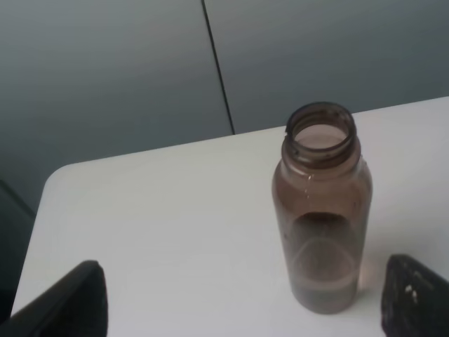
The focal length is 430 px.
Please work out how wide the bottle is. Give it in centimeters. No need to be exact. 6 cm
